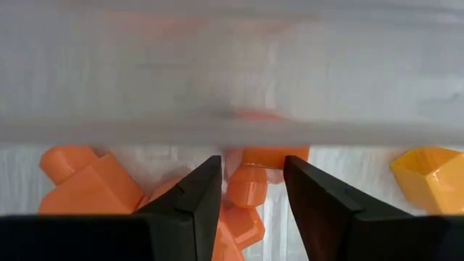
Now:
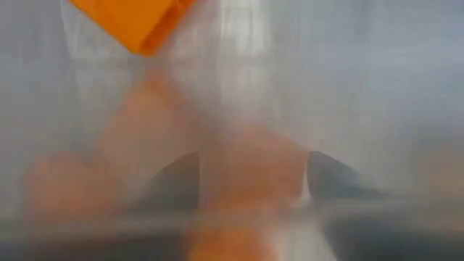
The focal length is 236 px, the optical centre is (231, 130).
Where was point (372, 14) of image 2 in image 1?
[360, 32]
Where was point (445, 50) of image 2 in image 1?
[422, 68]
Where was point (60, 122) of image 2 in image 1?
[80, 113]
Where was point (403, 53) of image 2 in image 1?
[386, 68]
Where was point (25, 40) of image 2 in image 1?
[54, 39]
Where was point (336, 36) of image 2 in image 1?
[328, 50]
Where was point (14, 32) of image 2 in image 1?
[46, 31]
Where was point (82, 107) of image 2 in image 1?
[100, 101]
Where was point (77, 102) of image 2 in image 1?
[96, 96]
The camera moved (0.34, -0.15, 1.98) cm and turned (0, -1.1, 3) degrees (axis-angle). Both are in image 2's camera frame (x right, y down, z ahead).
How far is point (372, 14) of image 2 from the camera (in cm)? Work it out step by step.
Same point in image 1: (360, 32)
Lens distortion: small
Without the rotation = (360, 32) rotated by (0, 1.1, -3) degrees = (361, 24)
Shift in x = 361 - 372 = -11 px
Pixels from centre = 361 - 231 = 130 px
Depth = (focal length × move right - pixels from centre × move ahead) / shift = (236 × 0.34 - 130 × 1.98) / (-11) = (80.24 - 257.4) / (-11) = -177.16 / (-11) = 16.1 cm
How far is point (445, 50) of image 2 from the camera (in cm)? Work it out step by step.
Same point in image 1: (422, 68)
Lens distortion: small
Without the rotation = (422, 68) rotated by (0, 1.1, -3) degrees = (426, 57)
Shift in x = 426 - 445 = -19 px
Pixels from centre = 426 - 231 = 195 px
Depth = (focal length × move right - pixels from centre × move ahead) / shift = (236 × 0.34 - 195 × 1.98) / (-19) = (80.24 - 386.1) / (-19) = -305.86 / (-19) = 16.1 cm
